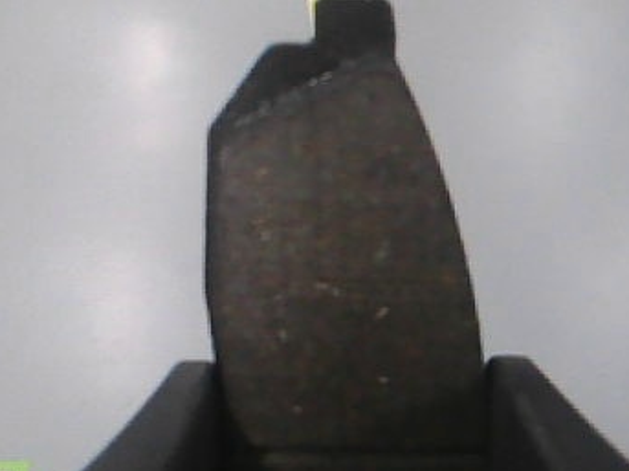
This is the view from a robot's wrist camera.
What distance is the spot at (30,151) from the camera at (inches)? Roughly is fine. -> 71
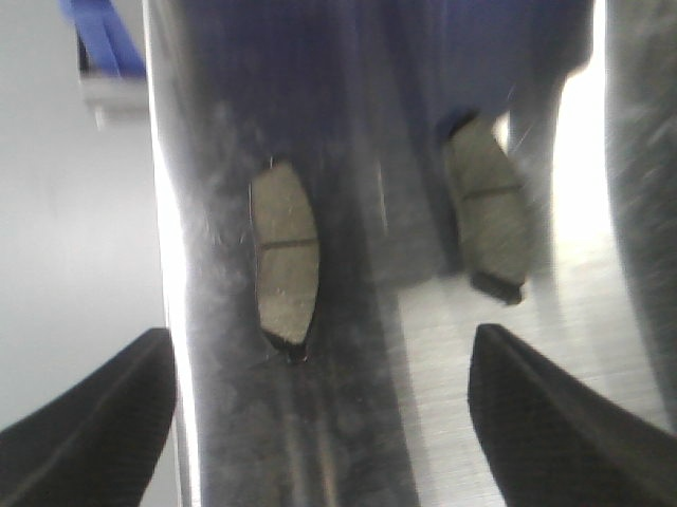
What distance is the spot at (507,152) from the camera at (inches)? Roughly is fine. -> 12
